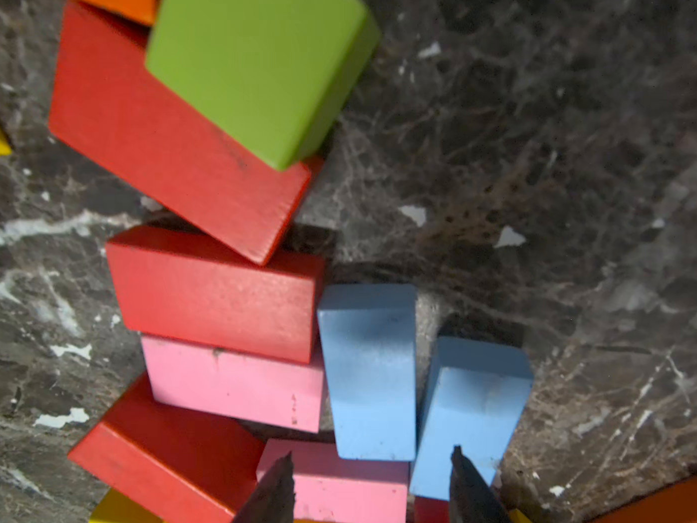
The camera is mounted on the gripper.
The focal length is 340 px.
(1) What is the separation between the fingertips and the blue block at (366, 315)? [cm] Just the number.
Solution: 4.1
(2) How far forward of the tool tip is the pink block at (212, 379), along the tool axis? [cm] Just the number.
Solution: 2.5
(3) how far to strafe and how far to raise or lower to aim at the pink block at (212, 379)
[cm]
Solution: 5.3 left, 0.9 up
